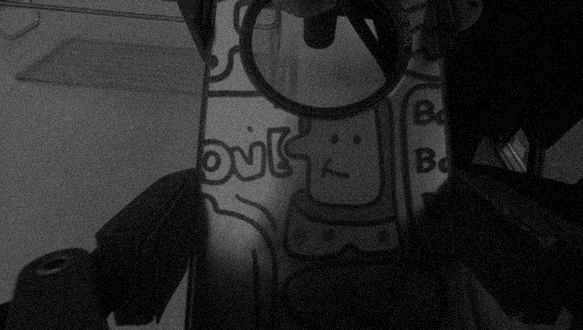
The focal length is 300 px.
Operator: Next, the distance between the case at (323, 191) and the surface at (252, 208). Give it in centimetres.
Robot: 2.0 centimeters
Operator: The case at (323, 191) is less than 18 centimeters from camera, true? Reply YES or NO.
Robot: YES
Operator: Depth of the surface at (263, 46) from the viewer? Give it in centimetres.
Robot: 26.4 centimeters
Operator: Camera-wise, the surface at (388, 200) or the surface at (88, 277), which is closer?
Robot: The surface at (88, 277)
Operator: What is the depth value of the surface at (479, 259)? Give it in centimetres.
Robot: 7.2 centimeters
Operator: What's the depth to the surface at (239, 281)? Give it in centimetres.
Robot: 7.9 centimeters
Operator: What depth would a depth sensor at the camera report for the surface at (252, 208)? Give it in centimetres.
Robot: 8.2 centimeters
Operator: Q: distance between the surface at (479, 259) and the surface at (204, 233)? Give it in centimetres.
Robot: 7.0 centimeters
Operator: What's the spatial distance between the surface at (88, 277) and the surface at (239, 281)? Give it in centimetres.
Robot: 3.6 centimeters
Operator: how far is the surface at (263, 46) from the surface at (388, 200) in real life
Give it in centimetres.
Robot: 22.1 centimeters
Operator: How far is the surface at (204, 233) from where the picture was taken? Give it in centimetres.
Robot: 8.1 centimeters
